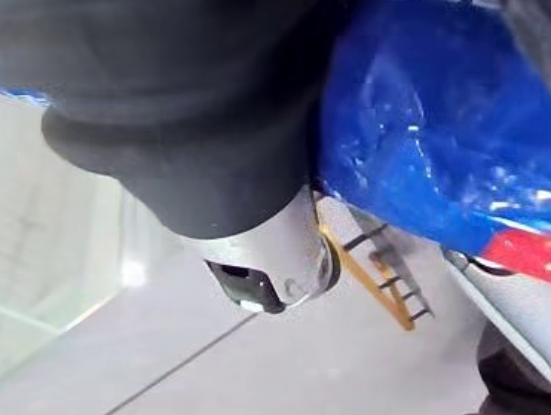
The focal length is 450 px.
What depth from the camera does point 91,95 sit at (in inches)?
2.70

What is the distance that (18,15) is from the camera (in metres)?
0.060

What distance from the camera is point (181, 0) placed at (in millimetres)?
55

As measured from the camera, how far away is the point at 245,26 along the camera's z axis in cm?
6.1

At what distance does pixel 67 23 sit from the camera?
0.060 metres

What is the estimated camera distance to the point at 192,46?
6.0cm

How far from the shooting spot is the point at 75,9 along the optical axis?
0.057 m

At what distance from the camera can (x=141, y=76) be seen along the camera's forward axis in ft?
0.209

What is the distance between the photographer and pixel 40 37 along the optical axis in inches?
2.52
